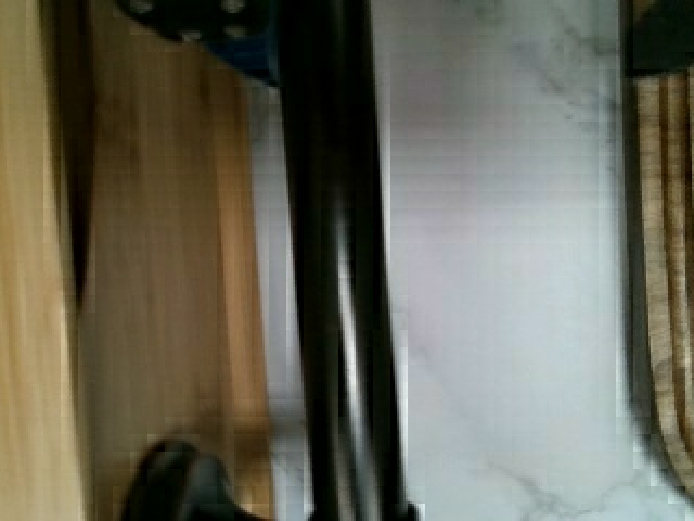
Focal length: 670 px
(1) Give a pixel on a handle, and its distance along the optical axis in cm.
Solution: (337,270), 14.3 cm
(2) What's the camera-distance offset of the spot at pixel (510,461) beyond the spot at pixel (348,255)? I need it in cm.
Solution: 8.6
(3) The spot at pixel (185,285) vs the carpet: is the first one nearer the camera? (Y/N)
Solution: No carpet visible.
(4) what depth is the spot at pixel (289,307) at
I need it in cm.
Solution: 23.2
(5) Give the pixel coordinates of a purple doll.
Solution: Not in frame.
